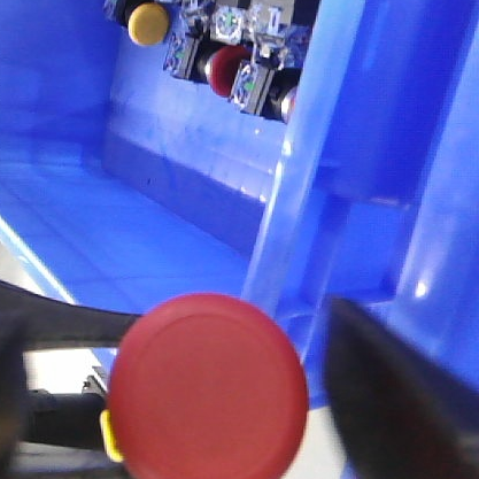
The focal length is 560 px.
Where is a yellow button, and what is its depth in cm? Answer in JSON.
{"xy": [149, 18], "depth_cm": 50.5}
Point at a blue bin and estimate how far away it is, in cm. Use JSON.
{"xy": [137, 193], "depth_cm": 54.7}
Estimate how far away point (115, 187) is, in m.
0.55
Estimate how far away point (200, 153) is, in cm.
48.3
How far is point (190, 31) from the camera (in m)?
0.45
